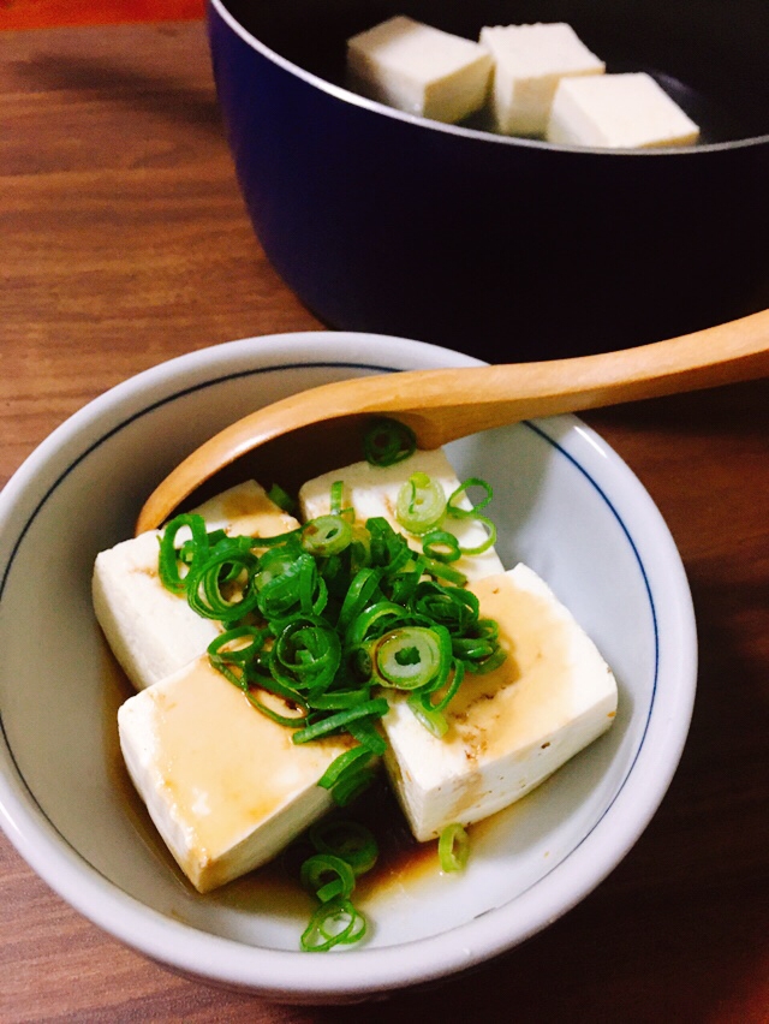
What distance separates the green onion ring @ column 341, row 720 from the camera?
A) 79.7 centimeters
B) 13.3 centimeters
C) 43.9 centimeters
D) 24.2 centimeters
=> D
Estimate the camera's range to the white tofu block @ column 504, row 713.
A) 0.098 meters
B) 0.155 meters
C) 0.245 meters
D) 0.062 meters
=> C
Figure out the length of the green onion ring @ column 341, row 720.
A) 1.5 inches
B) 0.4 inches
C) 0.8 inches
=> C
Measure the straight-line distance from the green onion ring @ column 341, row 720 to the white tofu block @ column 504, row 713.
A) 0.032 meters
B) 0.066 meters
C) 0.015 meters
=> A
